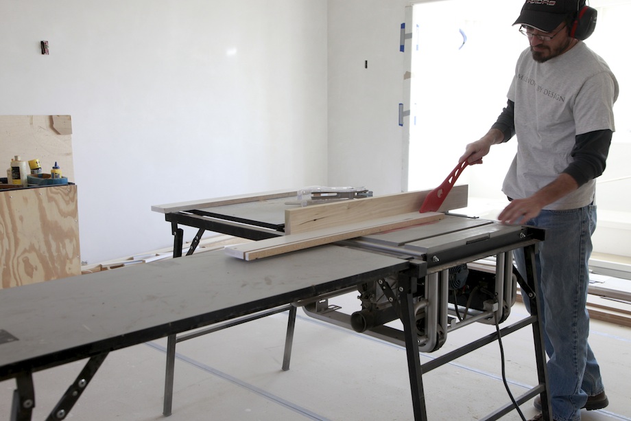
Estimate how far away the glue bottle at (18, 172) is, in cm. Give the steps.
Endpoints: (18, 155), (19, 185)
Actual size ≈ 16.4 cm
Apparent size = √((19 - 18)² + (185 - 155)²) = 30 px
Focal length ≈ 570 px
Distance = focal length × actual size / apparent size = 570 × 16.4 / 30 = 311.6 cm
